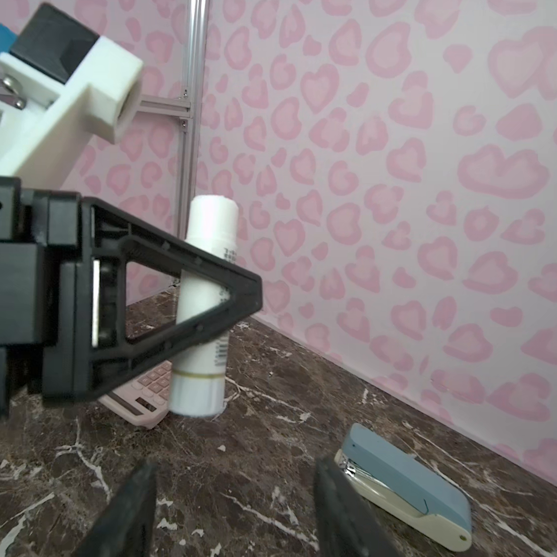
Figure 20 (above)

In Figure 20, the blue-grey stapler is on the right.
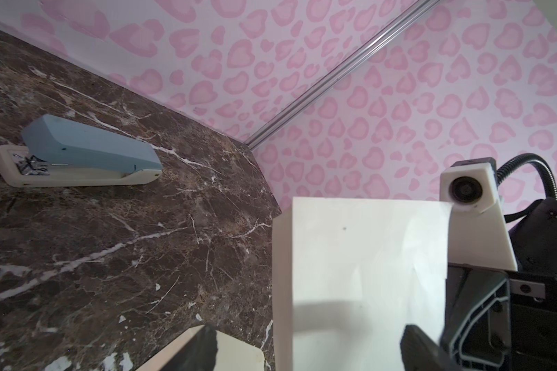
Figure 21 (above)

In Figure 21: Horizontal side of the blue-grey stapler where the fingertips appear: right
